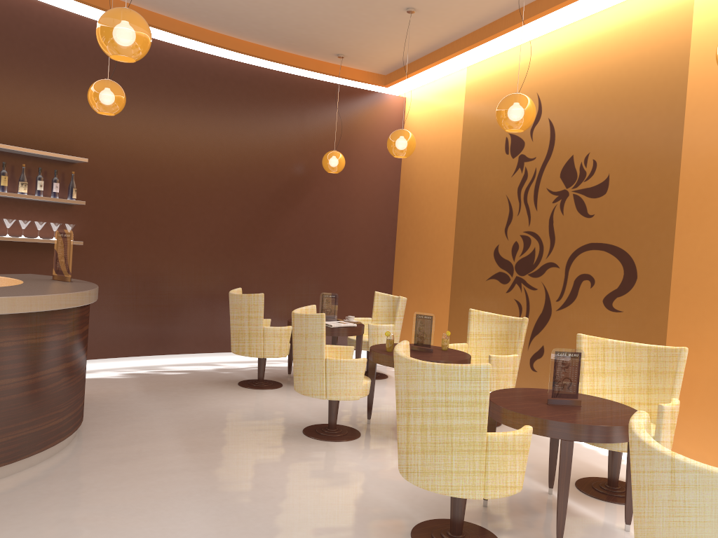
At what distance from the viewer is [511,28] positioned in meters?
6.26

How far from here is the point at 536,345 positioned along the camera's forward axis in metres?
6.27

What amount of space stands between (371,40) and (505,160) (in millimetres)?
2153

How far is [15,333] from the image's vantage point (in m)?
3.68

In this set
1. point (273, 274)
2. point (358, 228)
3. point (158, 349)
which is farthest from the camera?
point (358, 228)

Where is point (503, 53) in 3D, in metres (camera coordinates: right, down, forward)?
(1.63, -2.44, 7.03)

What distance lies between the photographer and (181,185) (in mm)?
7501

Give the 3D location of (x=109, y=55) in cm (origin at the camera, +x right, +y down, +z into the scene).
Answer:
(-140, -120, 350)

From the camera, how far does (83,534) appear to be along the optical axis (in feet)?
10.1

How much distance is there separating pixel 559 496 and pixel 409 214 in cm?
584

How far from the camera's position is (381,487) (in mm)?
3977

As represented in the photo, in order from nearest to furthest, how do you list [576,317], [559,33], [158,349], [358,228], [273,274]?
[576,317] < [559,33] < [158,349] < [273,274] < [358,228]

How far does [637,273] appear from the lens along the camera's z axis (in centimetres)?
521

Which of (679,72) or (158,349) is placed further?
(158,349)

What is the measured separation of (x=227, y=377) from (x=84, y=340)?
2590 mm

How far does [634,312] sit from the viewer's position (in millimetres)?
5217

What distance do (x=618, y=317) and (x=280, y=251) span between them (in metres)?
4.45

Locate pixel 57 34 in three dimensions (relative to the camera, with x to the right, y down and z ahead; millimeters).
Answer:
(-3111, -2417, 6409)

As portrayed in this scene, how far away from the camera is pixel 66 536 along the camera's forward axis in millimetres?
3048

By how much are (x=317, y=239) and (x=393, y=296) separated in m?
1.45

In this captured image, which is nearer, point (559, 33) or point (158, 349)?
point (559, 33)

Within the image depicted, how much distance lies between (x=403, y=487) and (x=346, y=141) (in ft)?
18.6
